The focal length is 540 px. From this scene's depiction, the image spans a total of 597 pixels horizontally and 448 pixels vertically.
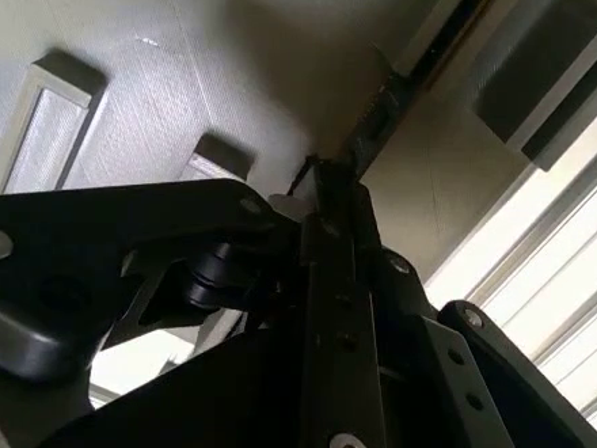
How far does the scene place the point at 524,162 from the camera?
16.3 centimetres

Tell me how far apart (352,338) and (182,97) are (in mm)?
97

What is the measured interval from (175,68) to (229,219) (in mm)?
65

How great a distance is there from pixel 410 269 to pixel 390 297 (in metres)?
0.017

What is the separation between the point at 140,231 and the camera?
0.089 meters

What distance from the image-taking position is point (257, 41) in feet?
0.477

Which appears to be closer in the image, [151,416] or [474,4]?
[151,416]

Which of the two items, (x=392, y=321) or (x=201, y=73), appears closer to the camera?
(x=392, y=321)

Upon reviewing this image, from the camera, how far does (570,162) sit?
0.555 feet

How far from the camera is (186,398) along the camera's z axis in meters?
0.071

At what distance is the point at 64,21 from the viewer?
143 millimetres

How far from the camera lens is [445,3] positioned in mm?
120

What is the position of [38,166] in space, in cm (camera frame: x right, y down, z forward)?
(-7.5, -1.7, 15.7)

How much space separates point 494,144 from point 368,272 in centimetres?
6.9

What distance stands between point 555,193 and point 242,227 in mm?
120

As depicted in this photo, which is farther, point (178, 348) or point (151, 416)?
point (178, 348)

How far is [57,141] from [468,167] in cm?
12.1

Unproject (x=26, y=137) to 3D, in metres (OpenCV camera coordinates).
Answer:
(-0.076, -0.024, 0.152)

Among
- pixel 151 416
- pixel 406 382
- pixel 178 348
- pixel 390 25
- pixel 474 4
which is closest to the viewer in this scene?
pixel 151 416

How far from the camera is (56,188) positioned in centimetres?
16.2

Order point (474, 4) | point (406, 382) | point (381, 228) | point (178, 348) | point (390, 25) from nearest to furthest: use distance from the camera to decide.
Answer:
1. point (406, 382)
2. point (474, 4)
3. point (390, 25)
4. point (381, 228)
5. point (178, 348)

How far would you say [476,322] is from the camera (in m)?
0.112

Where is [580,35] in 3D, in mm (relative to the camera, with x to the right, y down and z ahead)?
(70, -47, 130)
